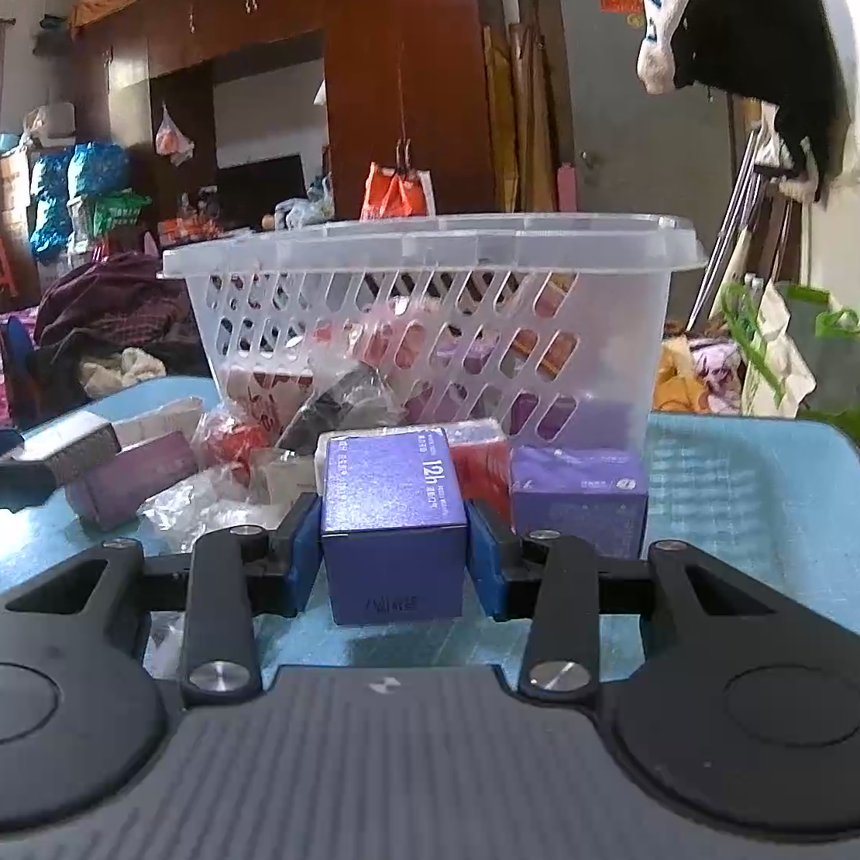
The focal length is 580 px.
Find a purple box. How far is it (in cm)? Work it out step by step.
Pixel: (393, 511)
Opposite edges: (321, 533), (467, 521)
Span in the image = √((467 - 321)² + (533 - 521)²) = 146 px
Actual span ≈ 3.2 cm
Depth = focal length · actual span / span in the image = 580 · 3.2 / 146 = 12.7 cm
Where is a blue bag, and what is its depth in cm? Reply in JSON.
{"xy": [101, 165], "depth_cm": 280.9}
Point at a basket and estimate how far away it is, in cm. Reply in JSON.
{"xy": [527, 323], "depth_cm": 21.8}
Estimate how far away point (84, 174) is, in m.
2.74
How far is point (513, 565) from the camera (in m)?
0.10
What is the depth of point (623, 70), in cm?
219.9
